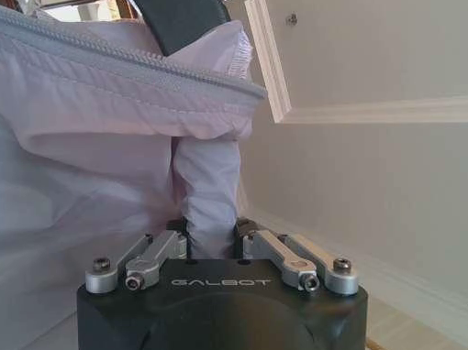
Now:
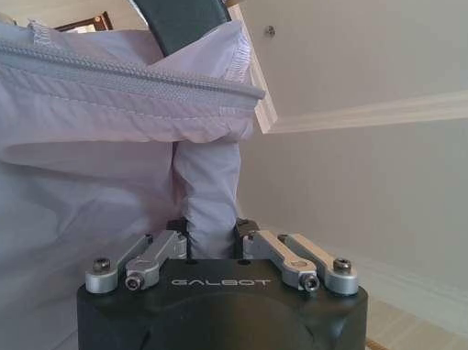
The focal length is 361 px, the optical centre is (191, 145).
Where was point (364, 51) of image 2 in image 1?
[386, 47]
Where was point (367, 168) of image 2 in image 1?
[376, 165]
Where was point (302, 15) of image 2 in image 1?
[326, 5]
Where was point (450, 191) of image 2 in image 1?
[457, 196]
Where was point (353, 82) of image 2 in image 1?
[371, 77]
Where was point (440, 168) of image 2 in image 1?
[450, 171]
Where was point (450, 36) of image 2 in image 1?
out of view
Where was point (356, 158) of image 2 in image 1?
[366, 155]
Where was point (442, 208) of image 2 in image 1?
[447, 212]
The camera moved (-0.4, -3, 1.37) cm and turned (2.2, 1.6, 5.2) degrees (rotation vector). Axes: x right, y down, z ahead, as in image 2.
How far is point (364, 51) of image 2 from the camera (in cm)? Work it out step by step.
In image 1: (386, 47)
Lens distortion: small
Corrected for the turn = (386, 47) rotated by (-2.2, -1.6, -5.2) degrees = (362, 47)
Shift in y = 47 - 51 = -4 px, too small to triangulate
Depth ~ 199.6 cm
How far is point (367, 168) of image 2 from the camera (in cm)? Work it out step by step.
In image 1: (376, 165)
Lens distortion: small
Corrected for the turn = (376, 165) rotated by (-2.2, -1.6, -5.2) degrees = (365, 162)
Shift in y = 162 - 168 = -6 px, too small to triangulate
Depth ~ 212.3 cm
